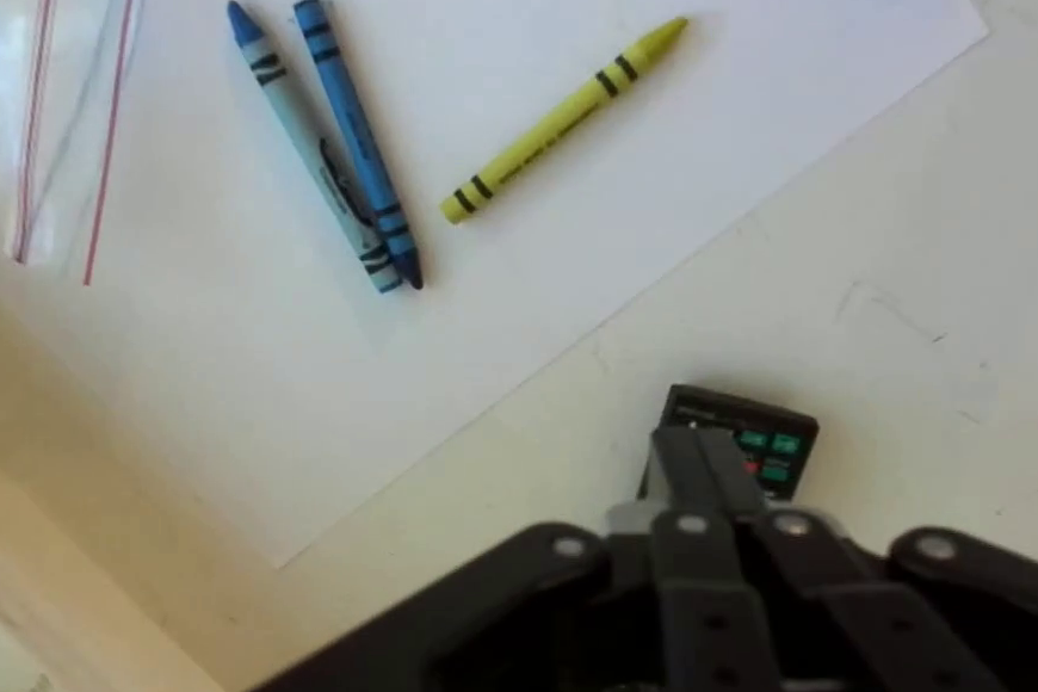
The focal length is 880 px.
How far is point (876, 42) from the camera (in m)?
0.235
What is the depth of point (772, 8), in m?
0.234
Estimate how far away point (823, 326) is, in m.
0.266
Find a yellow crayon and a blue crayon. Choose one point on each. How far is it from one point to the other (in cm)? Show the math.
Yellow crayon: pixel (641, 55), depth: about 23.6 cm
Blue crayon: pixel (311, 17), depth: about 23.9 cm
Gap in the image plane: about 9.0 cm
Depth gap = 23.9 - 23.6 = 0.3 cm
Straight-line distance = sqrt(gap in the image plane^2 + depth gap^2) = sqrt(9.0^2 + 0.3^2) = 9.0 cm
